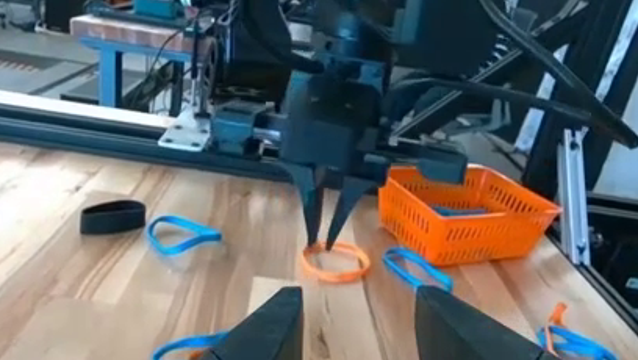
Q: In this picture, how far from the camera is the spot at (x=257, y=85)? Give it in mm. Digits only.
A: 569
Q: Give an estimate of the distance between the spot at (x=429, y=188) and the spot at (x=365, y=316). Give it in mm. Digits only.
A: 214
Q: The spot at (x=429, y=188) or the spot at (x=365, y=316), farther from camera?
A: spot at (x=429, y=188)
